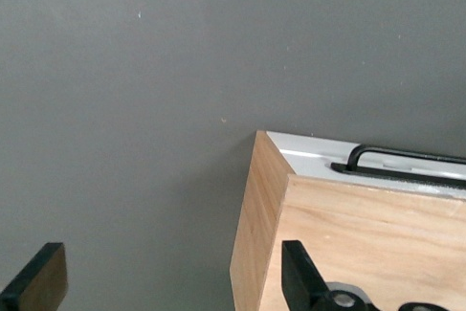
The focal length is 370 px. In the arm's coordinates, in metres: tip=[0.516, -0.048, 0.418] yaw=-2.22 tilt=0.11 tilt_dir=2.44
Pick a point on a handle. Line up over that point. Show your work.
Handle: at (417, 155)
Going straight down, the gripper lands at: (193, 110)
Error right in the picture ≈ 0.275 m
Error up in the picture ≈ -0.037 m
Picture right, in the arm's axes = (cos(yaw), sin(yaw)) = (cos(-2.22), sin(-2.22)) = (-0.605, -0.797)
Picture up, in the arm's axes = (-sin(yaw), cos(yaw)) = (0.797, -0.605)
Move = error right × picture right + error up × picture up = 0.275 × (-0.605, -0.797) + (-0.037) × (0.797, -0.605) = (-0.196, -0.197) m
Target = tip + move = (0.516, -0.048) + (-0.196, -0.197) = (0.320, -0.245) m
Distance to move = √((-0.196)² + (-0.197)²) = 0.278 m
Lined up before moving (within 0.02 m)? 0.278 ≥ 0.02, so no
